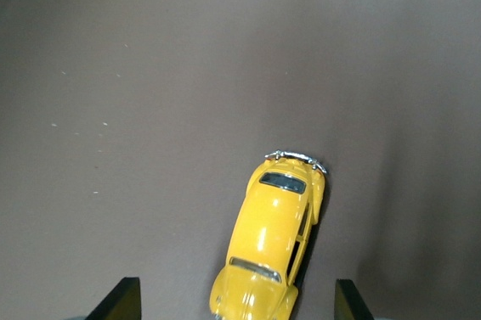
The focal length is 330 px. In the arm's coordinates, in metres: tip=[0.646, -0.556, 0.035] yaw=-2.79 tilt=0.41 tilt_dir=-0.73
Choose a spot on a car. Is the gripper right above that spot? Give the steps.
Car: pixel (269, 247)
Going straight down, the gripper lands at: (242, 284)
Error right in the picture ~ 0.015 m
Error up in the picture ~ 0.019 m
Picture right, in the arm's axes = (cos(yaw), sin(yaw)) = (cos(-2.79), sin(-2.79)) = (-0.939, -0.344)
Picture up, in the arm's axes = (-sin(yaw), cos(yaw)) = (0.344, -0.939)
Move = error right * picture right + error up * picture up = 0.015 * (-0.939, -0.344) + 0.019 * (0.344, -0.939) = (-0.008, -0.023) m
Goal = tip + move = (0.646, -0.556) + (-0.008, -0.023) = (0.638, -0.579) m
Distance to move = sqrt((-0.008)**2 + (-0.023)**2) = 0.024 m
Lined up (within 0.02 m)? 0.024 >= 0.02, so no
